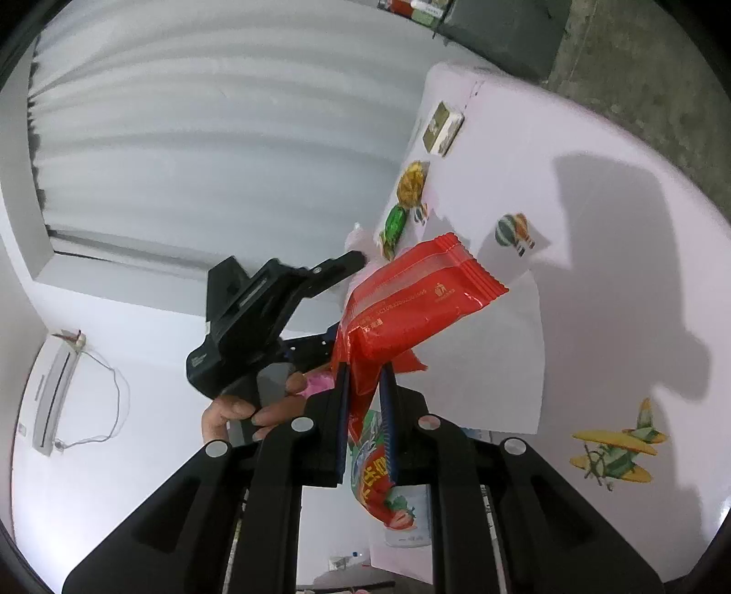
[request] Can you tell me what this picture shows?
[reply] A black gripper holds a shiny red packet over a pale surface decorated with balloon and airplane pictures, while a hand holds a black device nearby.
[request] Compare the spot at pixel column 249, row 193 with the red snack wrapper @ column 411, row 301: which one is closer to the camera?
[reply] red snack wrapper @ column 411, row 301
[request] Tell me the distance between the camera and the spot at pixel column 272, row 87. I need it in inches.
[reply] 29
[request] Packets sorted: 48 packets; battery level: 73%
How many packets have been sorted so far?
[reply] So far, 48 packets have been sorted.
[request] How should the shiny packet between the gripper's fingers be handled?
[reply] Hold it gently with light, even pressure so the thin packet doesn't crush or tear.
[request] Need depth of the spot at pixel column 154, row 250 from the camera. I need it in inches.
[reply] 46
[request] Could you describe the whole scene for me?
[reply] The view is turned on its side and shows a room with white walls, a pale curtain and a white wall unit with a dangling cord. In front, black gripper fingers hold a red packet over a light surface printed with a hot-air balloon and a yellow airplane. Other colourful packets, a white sheet and a hand holding a black device are also in view.
